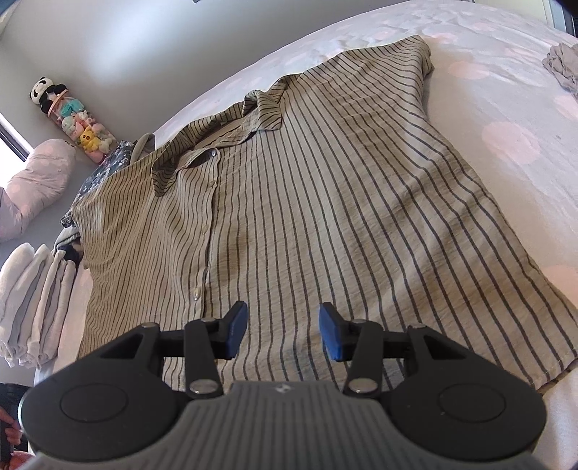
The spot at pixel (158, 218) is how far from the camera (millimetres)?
That's 480 mm.

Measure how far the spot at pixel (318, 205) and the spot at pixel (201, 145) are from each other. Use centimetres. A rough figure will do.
Best guess: 38 cm.

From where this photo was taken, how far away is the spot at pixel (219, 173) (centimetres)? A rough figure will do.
Estimated at 44 cm.

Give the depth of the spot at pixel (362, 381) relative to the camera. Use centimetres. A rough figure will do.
6 cm from the camera.

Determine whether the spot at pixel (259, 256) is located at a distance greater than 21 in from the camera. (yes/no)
No

